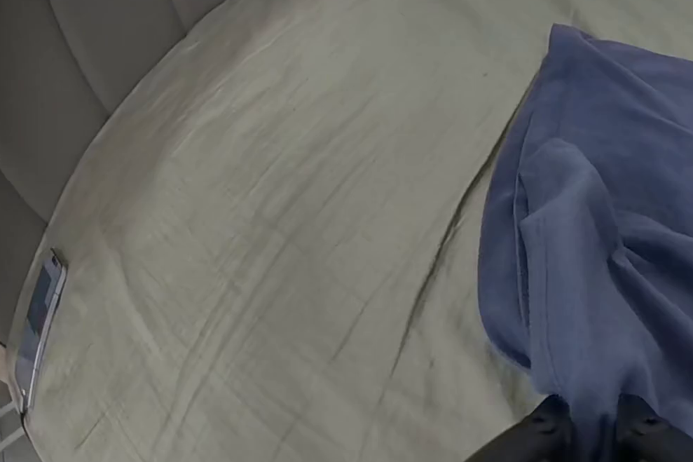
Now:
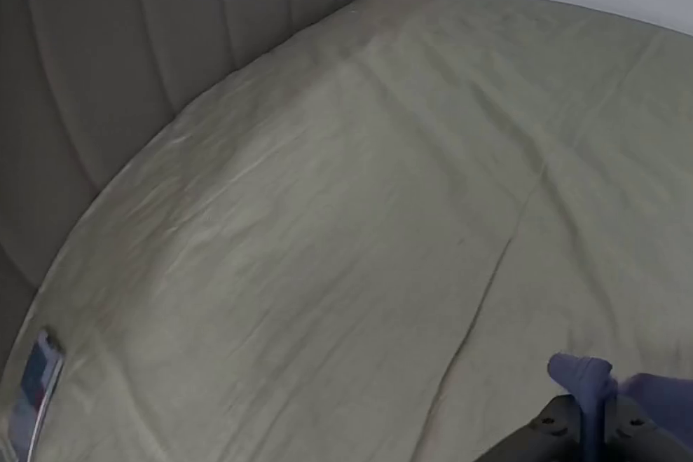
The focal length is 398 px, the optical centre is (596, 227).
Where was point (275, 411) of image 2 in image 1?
[269, 260]
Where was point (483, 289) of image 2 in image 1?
[510, 113]
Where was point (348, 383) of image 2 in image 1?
[353, 217]
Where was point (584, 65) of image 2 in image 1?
out of view
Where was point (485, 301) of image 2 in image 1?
[513, 124]
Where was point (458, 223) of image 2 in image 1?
[483, 59]
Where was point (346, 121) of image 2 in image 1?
out of view
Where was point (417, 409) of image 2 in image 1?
[430, 236]
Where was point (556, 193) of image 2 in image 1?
[588, 32]
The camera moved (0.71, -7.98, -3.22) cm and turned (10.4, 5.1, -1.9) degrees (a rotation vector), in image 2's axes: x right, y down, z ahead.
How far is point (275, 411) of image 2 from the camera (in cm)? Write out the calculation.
In image 1: (269, 260)
Lens distortion: too large to triangulate
Depth by eye ≈ 19.1 cm
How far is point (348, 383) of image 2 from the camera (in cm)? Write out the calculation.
In image 1: (353, 217)
Lens distortion: too large to triangulate
Depth by eye ≈ 22.2 cm
